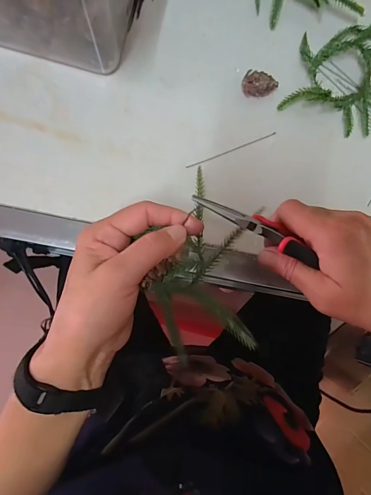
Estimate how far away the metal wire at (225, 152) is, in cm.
33.9
